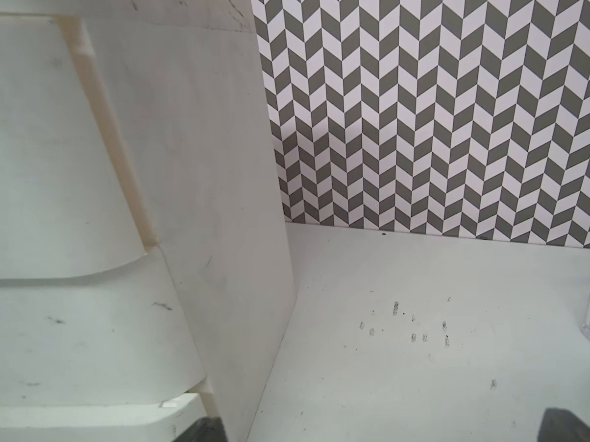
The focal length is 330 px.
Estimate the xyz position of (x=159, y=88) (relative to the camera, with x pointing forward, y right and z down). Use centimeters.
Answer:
(14.5, -5.2, -4.9)

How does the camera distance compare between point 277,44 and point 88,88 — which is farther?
point 277,44

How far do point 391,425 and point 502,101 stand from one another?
35.8cm

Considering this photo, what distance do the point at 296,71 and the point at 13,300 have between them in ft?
1.277

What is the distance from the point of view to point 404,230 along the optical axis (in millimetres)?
472

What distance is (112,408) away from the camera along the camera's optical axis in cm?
17.5

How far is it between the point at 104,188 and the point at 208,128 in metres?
0.069

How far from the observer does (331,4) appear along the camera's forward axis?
404 mm

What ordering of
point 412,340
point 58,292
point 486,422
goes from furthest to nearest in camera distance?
point 412,340 > point 486,422 > point 58,292

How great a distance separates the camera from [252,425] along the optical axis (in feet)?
0.786

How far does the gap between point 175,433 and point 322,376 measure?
0.415 feet

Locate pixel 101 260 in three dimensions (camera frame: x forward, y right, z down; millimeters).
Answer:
(132, -68, 14)

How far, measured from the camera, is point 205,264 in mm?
174

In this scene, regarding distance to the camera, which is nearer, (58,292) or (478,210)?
(58,292)

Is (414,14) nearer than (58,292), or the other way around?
(58,292)

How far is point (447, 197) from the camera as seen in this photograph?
0.432m

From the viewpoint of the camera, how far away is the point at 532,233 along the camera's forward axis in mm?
403

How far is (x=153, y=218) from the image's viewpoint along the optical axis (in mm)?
139

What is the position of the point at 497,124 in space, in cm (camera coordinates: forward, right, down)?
(37.6, 25.3, -11.3)

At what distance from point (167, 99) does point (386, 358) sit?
0.791ft

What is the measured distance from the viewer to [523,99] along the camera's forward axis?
35.7 centimetres

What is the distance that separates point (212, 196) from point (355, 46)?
32.1 cm

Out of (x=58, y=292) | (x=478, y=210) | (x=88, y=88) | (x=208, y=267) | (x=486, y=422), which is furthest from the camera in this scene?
(x=478, y=210)
